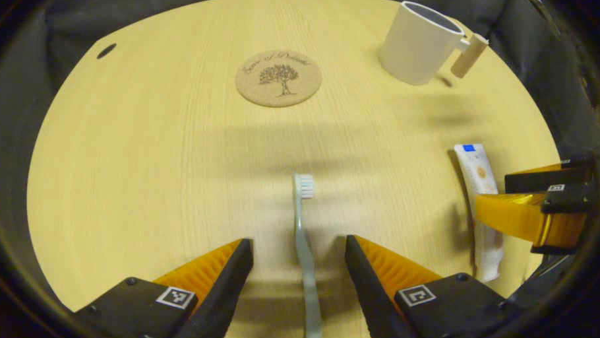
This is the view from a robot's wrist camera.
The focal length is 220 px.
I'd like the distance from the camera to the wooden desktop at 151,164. approximately 6.8 inches
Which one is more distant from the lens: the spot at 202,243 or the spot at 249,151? the spot at 249,151
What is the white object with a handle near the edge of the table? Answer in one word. Mug
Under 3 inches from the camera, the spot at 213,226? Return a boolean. false
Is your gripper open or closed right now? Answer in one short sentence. My gripper is open.
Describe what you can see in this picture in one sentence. An open gripper is over a light wooden table holding a pale toothbrush, a round coaster with a tree design, a white mug and a white tube, with another gripper-like device at the right.
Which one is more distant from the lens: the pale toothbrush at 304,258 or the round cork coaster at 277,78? the round cork coaster
